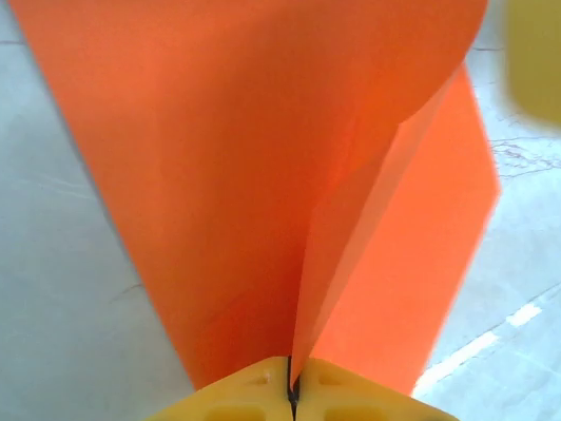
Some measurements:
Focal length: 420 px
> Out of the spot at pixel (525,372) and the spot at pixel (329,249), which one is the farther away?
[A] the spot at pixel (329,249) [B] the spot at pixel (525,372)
[B]
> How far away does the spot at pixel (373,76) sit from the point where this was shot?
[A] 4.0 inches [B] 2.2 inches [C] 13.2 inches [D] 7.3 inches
[A]
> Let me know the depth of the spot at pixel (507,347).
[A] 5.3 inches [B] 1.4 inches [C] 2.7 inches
[A]
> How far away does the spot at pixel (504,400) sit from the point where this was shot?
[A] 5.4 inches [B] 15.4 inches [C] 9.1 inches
[A]
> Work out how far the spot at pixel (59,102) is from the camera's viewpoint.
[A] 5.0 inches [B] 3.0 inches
[B]
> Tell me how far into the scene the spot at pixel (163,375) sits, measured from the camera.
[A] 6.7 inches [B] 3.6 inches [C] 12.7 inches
[B]
